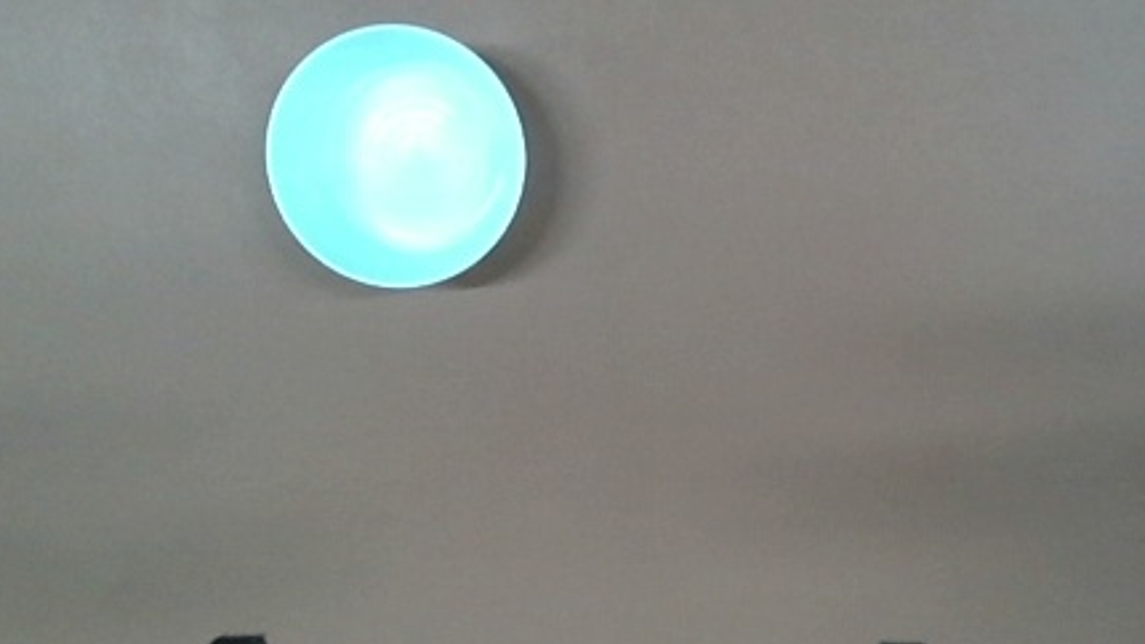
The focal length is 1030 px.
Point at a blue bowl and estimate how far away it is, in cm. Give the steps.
Location: (392, 158)
Opposite edges: (264, 157), (528, 157)
Span in the image = 528 − 264 = 264 px
Actual span ≈ 12.2 cm
Depth = focal length × actual span / span in the image = 1030 × 12.2 / 264 = 47.6 cm
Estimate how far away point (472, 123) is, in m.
0.50
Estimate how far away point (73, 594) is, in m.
0.55
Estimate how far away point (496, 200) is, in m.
0.50
